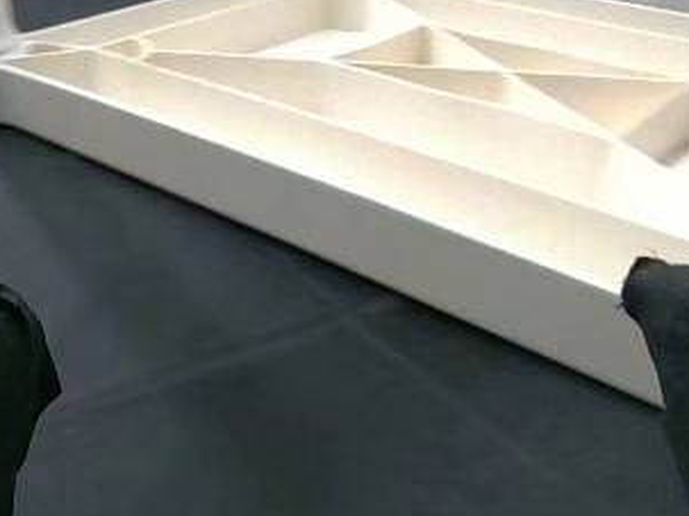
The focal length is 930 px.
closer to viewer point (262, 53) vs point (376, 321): point (376, 321)
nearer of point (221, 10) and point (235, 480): point (235, 480)
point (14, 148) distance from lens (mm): 476
